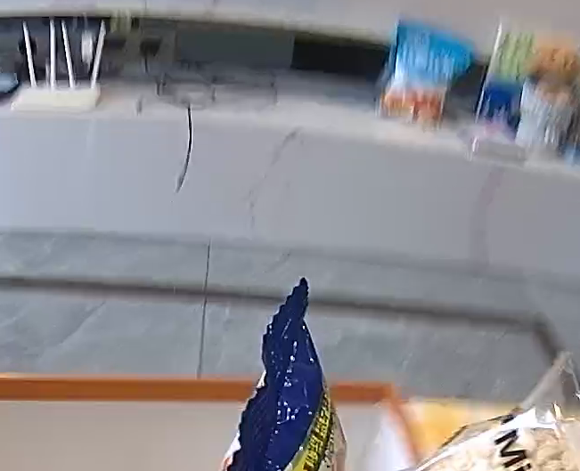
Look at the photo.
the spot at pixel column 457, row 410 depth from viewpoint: 0.536 meters
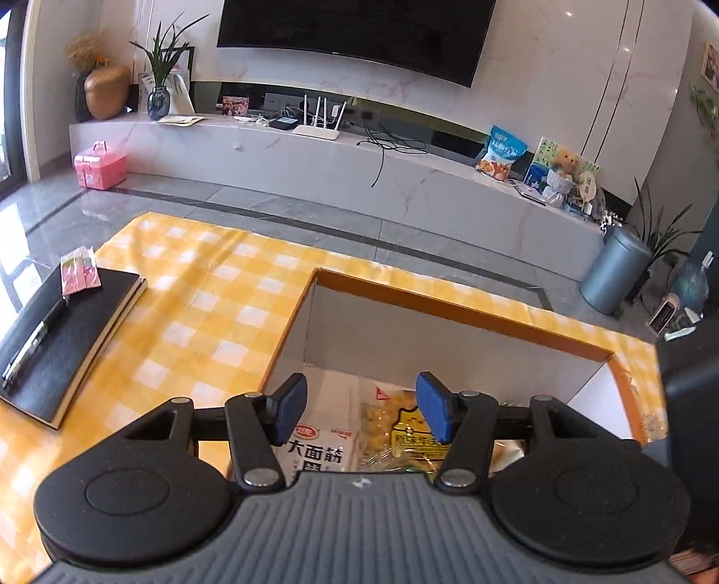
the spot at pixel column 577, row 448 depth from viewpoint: 0.060 meters
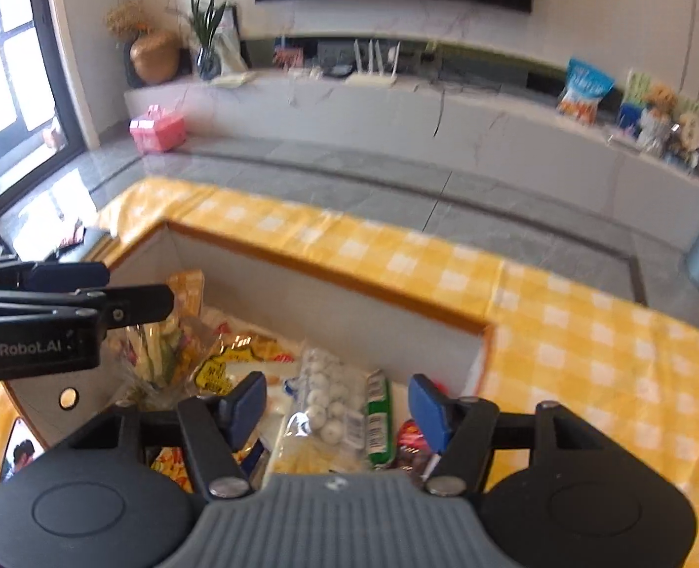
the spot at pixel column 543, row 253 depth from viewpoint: 1.043 meters
